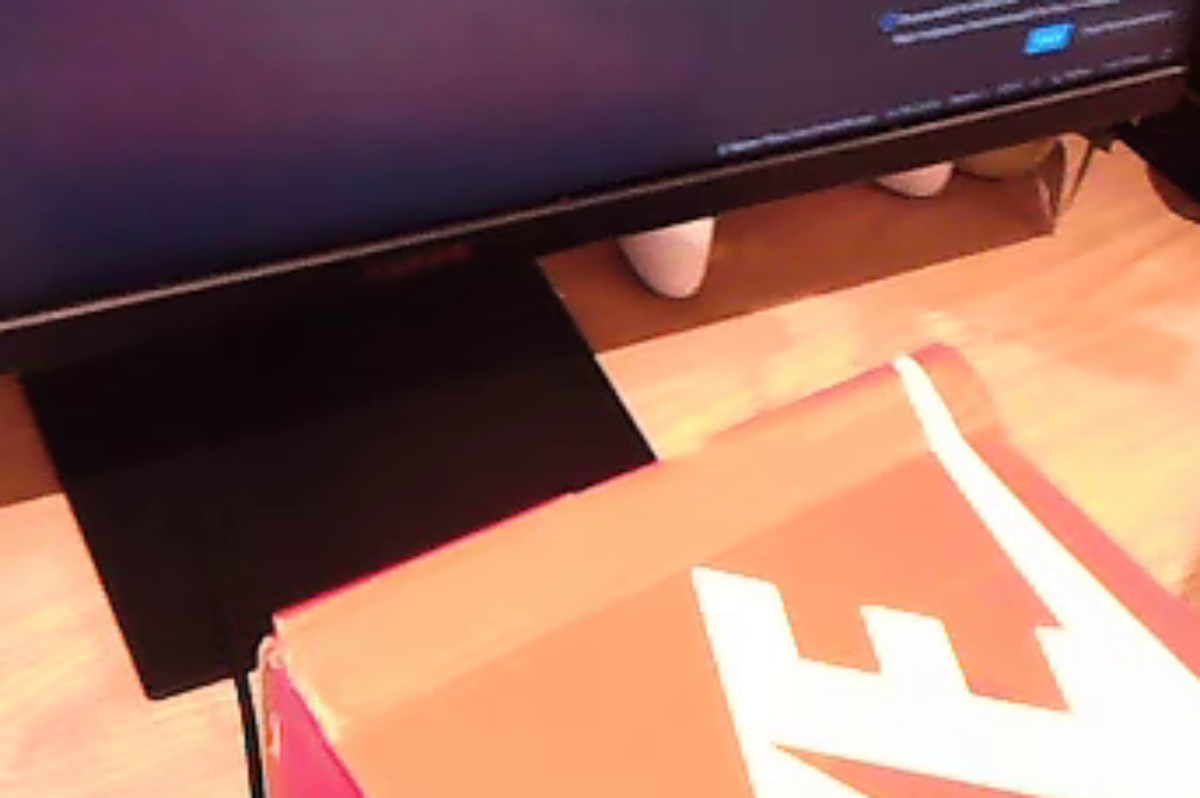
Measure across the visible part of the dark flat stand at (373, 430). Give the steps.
Physical size ≈ 18.5 cm
Edge pixels: (89, 546), (585, 344)
Size in pixels = √((585 − 89)² + (546 − 344)²) = 536 px
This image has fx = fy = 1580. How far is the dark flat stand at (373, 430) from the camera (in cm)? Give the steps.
Depth = focal length × physical size / size in pixels = 1580 × 18.5 / 536 = 54.5 cm
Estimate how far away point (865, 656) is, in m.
0.383
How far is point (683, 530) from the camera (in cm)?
39.4
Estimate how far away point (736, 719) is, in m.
0.365
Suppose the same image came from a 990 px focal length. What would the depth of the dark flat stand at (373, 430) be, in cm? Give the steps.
Depth = focal length × physical size / size in pixels = 990 × 18.5 / 536 = 34.2 cm
